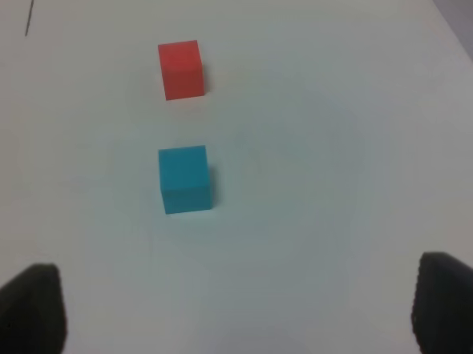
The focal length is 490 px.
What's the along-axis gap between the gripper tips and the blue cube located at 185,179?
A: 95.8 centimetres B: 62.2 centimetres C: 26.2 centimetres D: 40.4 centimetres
C
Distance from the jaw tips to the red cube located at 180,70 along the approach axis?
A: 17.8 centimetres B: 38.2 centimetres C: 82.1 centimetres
B
